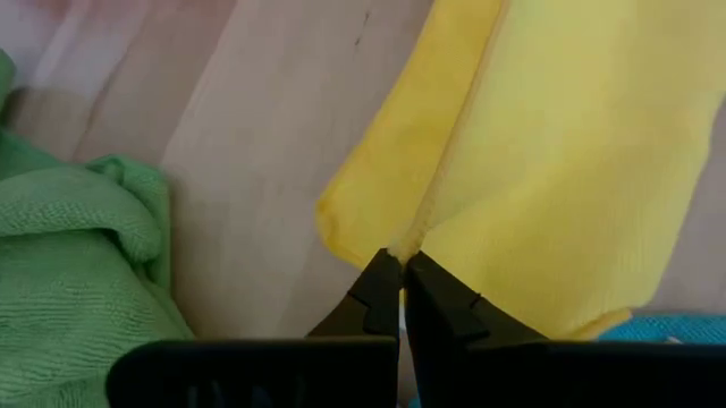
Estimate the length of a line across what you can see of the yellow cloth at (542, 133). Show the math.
Real size ≈ 15.3 cm
Edges: (398, 81), (692, 189)
Apparent size = √((692 − 398)² + (189 − 81)²) = 313 px
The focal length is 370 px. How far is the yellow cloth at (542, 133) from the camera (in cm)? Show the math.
Distance from the camera = focal length × real size / apparent size = 370 × 15.3 / 313 = 18.1 cm
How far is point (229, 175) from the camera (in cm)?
19.5
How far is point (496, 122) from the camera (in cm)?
18.1
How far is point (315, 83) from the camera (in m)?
0.201
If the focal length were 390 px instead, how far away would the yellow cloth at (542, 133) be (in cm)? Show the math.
Distance from the camera = focal length × real size / apparent size = 390 × 15.3 / 313 = 19.1 cm
